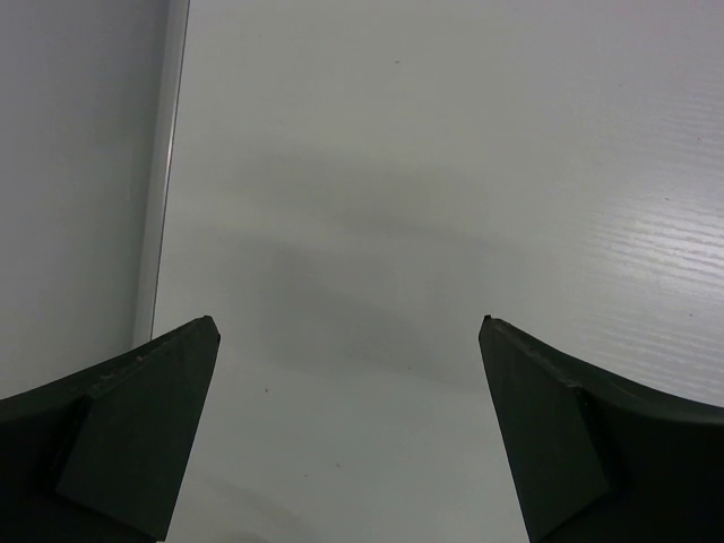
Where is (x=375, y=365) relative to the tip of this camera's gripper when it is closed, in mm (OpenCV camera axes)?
(12, 40, 128)

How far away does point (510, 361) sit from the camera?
0.397 ft

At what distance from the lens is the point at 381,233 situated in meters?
0.27

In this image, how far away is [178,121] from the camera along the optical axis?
1.050 feet

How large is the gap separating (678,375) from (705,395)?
1.5 centimetres

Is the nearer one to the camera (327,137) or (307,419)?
(327,137)

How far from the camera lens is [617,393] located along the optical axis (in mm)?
81

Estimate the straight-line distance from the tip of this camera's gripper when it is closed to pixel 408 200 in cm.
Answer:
13.1

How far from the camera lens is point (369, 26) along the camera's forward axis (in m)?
0.26

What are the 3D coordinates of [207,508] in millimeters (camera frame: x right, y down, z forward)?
(-122, 182, 339)

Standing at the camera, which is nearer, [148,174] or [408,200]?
[408,200]

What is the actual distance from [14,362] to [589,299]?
1.464ft

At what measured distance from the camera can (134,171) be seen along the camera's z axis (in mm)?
407

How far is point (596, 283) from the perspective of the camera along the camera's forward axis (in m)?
0.23

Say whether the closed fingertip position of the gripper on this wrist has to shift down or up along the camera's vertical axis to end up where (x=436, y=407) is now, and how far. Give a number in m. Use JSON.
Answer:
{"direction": "down", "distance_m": 0.063}

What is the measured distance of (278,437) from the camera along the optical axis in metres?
0.31

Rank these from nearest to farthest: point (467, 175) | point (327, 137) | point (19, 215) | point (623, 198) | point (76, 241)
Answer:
point (623, 198) → point (467, 175) → point (327, 137) → point (19, 215) → point (76, 241)

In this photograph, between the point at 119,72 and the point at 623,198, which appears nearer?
the point at 623,198

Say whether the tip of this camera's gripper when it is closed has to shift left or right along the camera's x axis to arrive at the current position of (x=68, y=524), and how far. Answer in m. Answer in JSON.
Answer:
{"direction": "left", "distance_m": 0.046}

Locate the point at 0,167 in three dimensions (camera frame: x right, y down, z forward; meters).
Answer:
(-0.276, -0.078, 0.331)

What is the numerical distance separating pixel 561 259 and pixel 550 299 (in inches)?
0.86

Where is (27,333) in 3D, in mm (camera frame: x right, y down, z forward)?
(-292, 53, 378)

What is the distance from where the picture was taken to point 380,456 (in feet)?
0.92

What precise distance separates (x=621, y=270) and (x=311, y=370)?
0.19 meters

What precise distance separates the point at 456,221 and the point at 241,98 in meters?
0.17

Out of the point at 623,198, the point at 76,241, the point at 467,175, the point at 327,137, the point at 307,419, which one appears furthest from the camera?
the point at 76,241

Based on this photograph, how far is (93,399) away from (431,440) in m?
0.22
